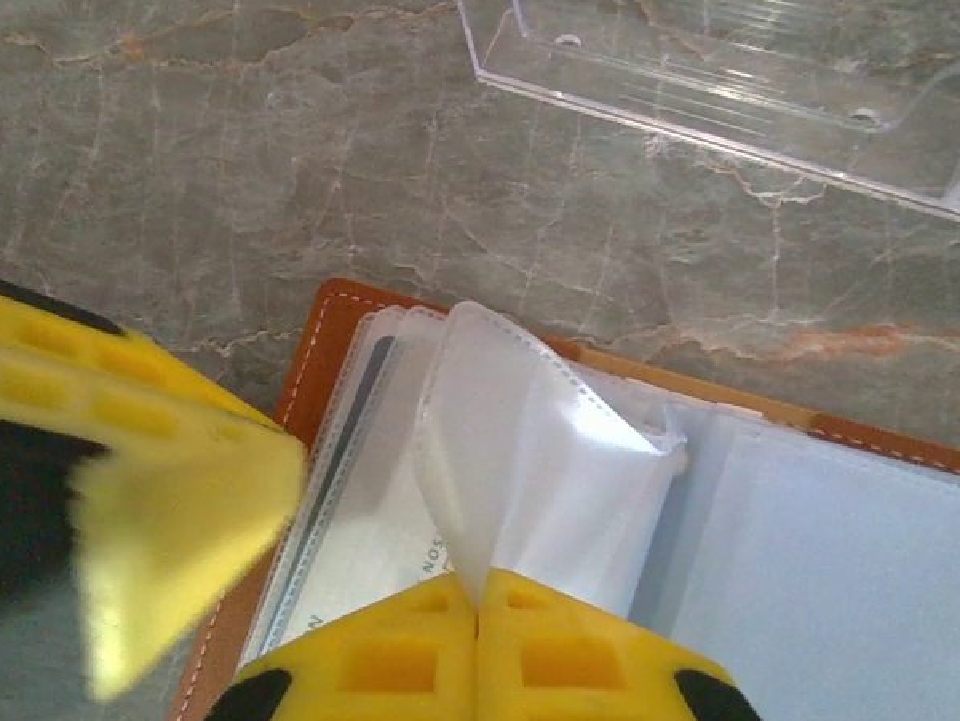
Operator: fingertips—the brown leather wallet distance (meters)? Number only.
Robot: 0.075
